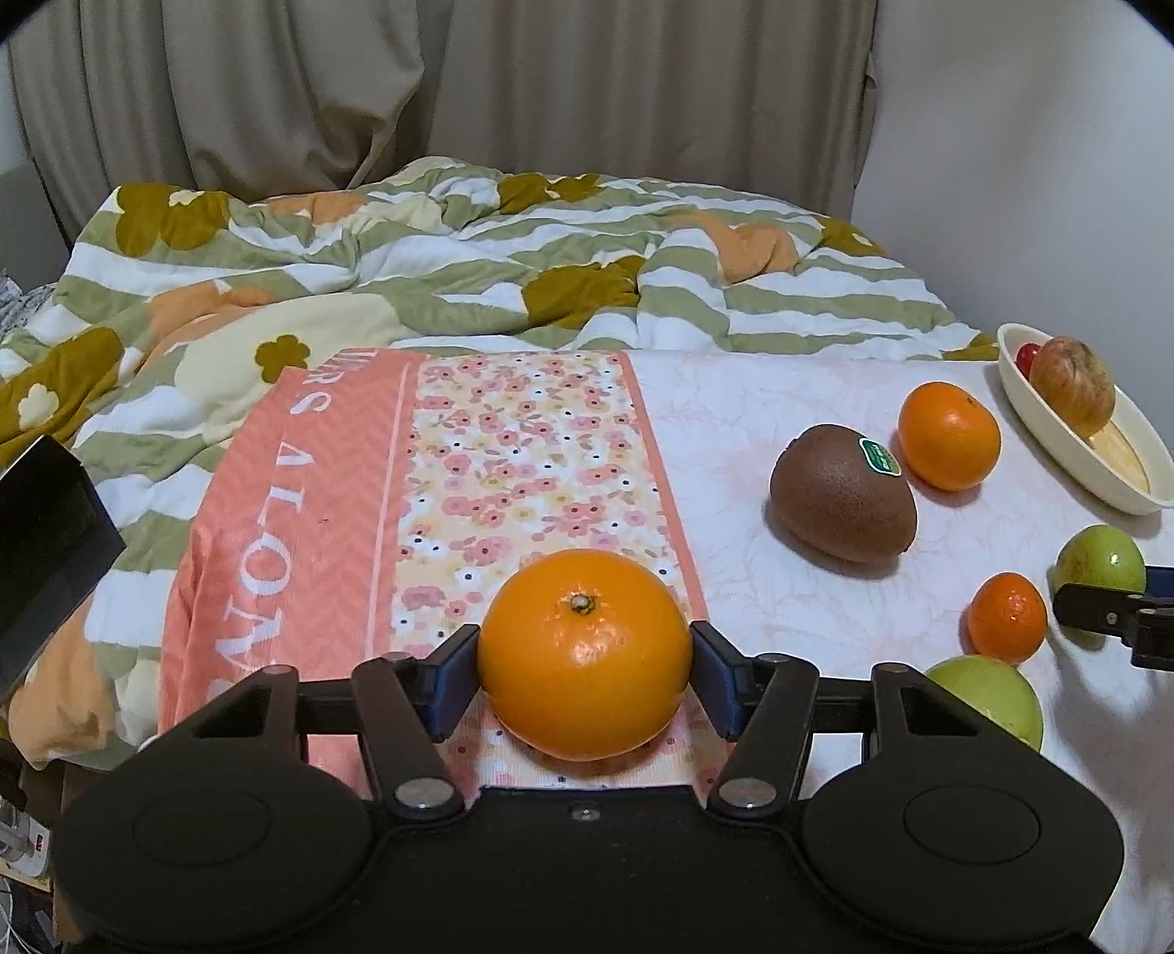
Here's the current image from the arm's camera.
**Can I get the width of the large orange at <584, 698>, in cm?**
5.3

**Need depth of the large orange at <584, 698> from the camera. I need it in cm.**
12.0

